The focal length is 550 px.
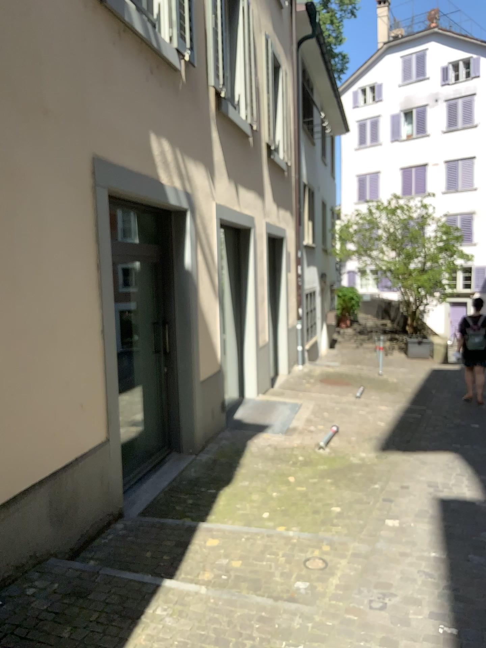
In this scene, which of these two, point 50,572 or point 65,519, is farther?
point 65,519

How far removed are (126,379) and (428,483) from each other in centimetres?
275

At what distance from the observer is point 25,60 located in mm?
2939

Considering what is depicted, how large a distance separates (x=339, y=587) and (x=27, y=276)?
7.75 feet

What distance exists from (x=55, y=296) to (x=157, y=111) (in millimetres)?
2210

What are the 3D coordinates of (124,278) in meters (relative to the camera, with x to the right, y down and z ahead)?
(-1.05, -0.38, 4.77)

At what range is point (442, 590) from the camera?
286 centimetres

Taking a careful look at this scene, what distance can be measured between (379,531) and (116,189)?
118 inches

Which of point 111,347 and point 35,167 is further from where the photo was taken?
point 111,347

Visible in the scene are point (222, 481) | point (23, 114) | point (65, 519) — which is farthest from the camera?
point (222, 481)

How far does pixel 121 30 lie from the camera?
405cm

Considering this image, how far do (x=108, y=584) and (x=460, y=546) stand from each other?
2114 mm

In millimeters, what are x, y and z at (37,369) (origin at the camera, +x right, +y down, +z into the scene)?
(-1153, 266, 3053)

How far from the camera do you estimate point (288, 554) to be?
130 inches

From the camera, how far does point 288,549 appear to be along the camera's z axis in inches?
133

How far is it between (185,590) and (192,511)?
1.24m

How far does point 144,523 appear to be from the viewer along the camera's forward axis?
3.86 m

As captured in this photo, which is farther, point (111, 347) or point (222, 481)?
point (222, 481)

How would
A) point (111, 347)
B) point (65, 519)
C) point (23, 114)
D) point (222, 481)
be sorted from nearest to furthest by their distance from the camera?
point (23, 114) → point (65, 519) → point (111, 347) → point (222, 481)

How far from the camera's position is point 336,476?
4871 millimetres

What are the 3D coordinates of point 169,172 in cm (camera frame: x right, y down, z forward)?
(-67, -135, 492)

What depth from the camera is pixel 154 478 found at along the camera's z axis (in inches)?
191

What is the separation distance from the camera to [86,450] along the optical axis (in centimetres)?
351
